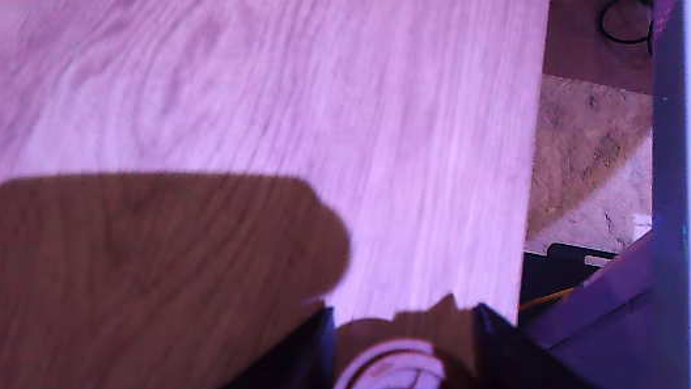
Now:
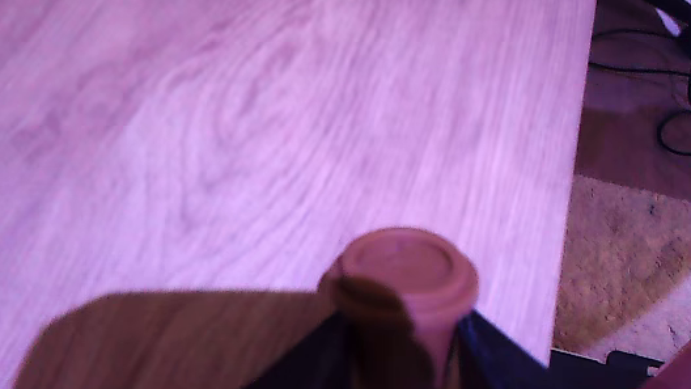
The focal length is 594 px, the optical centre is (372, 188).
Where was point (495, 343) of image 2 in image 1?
on the gripper
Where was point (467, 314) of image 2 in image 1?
on the gripper
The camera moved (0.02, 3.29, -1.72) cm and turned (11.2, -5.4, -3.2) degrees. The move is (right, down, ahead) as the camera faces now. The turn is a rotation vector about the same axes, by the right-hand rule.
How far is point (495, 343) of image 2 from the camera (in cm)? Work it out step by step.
Match in image 1: it moves with the camera, so can't triangulate
Depth ≈ 10.9 cm
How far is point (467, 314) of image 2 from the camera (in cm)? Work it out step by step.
Match in image 1: it moves with the camera, so can't triangulate
Depth ≈ 12.0 cm
